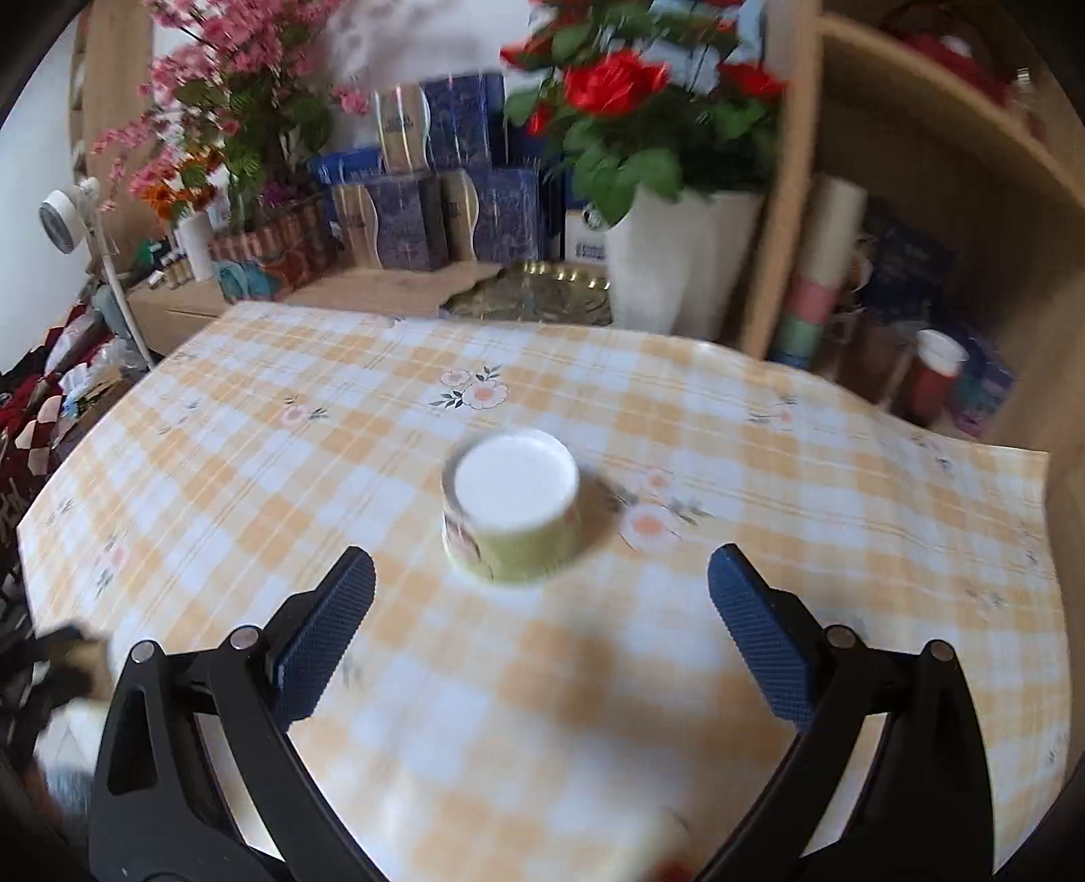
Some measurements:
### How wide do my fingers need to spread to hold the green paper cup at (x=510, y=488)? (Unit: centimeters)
6.6 centimeters

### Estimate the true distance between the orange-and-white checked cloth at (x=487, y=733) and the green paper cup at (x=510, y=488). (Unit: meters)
0.126 meters

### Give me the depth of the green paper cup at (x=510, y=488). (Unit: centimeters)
21.1 centimeters

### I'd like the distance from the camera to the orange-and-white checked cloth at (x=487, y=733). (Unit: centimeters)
16.2 centimeters

